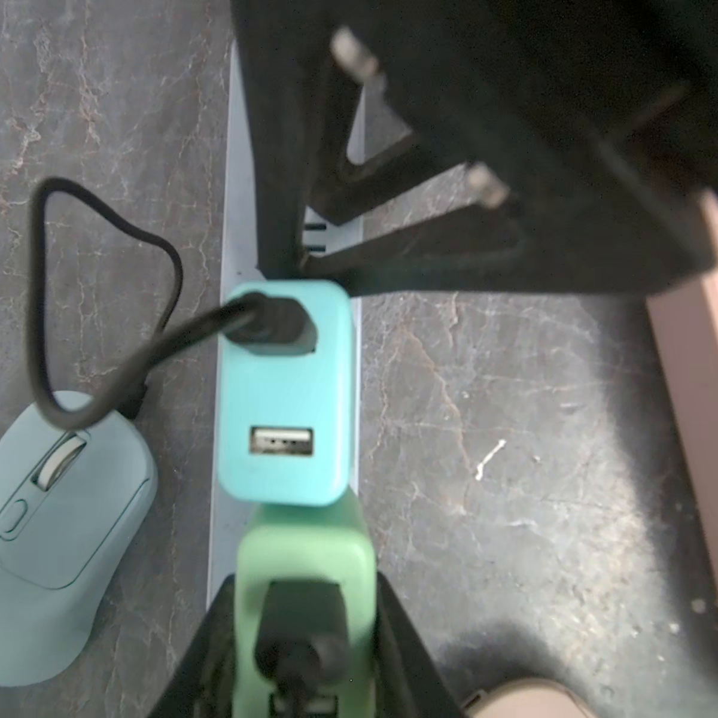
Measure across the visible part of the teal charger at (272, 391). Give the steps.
Real span ~ 2.6 cm
Opposite edges: (217, 389), (352, 395)
Apparent span = sqrt((352 - 217)**2 + (395 - 389)**2) = 135 px
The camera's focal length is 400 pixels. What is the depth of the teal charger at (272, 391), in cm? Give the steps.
Depth = focal length * real span / apparent span = 400 * 2.6 / 135 = 7.7 cm
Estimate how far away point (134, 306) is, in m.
0.17
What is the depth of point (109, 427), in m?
0.14
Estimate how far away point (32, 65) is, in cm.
18.9
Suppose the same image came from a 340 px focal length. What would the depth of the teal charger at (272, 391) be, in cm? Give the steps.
Depth = focal length * real span / apparent span = 340 * 2.6 / 135 = 6.5 cm
